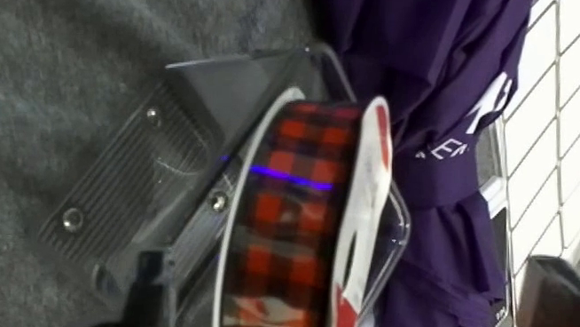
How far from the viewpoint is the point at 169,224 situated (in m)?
0.26

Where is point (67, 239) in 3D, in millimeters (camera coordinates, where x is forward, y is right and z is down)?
(225, -79, 27)

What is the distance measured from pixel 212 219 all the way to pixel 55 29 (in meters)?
0.11

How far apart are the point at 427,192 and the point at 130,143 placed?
15.6cm

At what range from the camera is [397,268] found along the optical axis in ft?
1.12

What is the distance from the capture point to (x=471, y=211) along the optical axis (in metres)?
0.33

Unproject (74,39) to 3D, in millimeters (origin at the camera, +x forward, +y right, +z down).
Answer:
(216, -72, -41)

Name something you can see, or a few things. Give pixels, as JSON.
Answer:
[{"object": "clear plastic container", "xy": [117, 187]}, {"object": "spool", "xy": [290, 249]}]

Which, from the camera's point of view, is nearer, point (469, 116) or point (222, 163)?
point (222, 163)

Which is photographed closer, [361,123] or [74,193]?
[361,123]

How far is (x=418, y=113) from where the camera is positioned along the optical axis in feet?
1.02

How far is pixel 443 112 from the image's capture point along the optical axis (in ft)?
1.00

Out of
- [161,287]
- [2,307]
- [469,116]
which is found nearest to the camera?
[161,287]

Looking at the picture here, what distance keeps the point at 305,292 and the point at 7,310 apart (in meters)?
0.12

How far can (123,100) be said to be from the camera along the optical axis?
23.5 centimetres

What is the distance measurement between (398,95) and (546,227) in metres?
0.39

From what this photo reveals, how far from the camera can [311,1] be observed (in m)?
0.30

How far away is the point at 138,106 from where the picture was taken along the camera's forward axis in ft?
0.79
